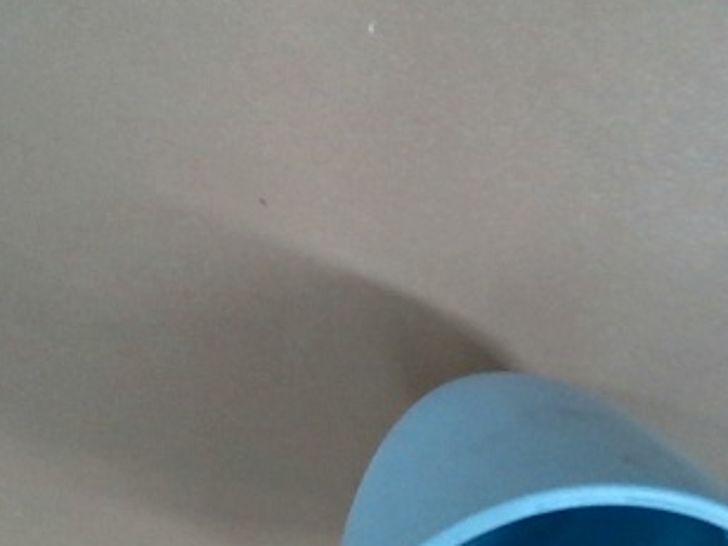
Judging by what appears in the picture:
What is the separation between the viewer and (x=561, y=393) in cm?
20.2

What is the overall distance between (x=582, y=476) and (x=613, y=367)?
10.0 cm

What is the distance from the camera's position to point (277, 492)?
0.229 metres

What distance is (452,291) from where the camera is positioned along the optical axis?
217 millimetres

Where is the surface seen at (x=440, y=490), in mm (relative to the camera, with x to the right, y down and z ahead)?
(12, 33, 136)

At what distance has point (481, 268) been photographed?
0.708ft

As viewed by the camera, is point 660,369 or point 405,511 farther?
point 660,369

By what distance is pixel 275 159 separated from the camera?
213 millimetres

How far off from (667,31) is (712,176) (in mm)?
34

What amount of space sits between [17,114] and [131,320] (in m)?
0.054

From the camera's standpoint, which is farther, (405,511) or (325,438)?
(325,438)

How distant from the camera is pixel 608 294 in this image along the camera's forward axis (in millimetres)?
215

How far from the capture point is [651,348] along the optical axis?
0.712 ft

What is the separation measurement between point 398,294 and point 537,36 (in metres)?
0.066

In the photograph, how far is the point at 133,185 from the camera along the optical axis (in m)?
0.216

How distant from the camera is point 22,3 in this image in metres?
0.209

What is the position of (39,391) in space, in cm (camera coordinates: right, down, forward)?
(-8.0, 2.9, 22.7)

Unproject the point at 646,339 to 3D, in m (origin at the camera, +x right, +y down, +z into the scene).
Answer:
(0.068, 0.016, 0.217)

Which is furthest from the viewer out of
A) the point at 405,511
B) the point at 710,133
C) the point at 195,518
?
the point at 195,518

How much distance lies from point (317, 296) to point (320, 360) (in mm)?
16

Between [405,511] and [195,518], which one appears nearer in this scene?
[405,511]

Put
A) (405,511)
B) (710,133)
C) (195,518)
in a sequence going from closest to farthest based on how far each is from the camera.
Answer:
1. (405,511)
2. (710,133)
3. (195,518)

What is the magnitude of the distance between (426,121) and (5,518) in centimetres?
14.6
